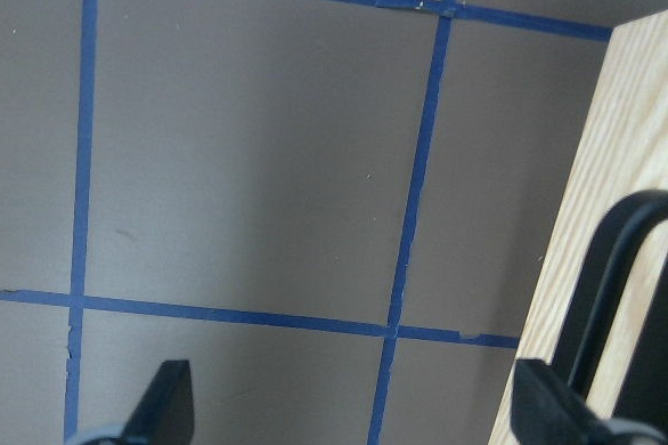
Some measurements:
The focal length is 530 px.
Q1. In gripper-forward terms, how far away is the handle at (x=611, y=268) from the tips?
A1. 1.2 cm

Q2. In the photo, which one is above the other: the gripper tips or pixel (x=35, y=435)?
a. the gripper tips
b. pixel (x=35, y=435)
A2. a

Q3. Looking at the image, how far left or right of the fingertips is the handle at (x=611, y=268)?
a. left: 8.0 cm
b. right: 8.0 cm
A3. b

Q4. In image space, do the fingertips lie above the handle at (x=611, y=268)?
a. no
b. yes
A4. a

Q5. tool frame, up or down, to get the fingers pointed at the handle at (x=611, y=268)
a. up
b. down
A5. a

